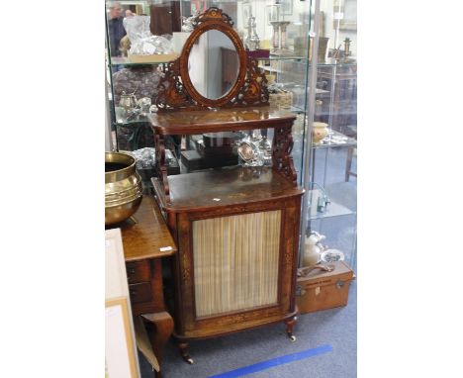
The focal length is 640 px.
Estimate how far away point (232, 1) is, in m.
2.916
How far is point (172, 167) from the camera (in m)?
3.022
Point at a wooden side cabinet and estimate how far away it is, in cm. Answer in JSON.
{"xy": [231, 230], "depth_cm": 272.9}
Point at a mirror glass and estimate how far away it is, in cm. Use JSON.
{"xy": [213, 64], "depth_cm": 277.0}
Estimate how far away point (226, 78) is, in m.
2.807
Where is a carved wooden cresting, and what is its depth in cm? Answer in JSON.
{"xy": [184, 87], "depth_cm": 274.8}
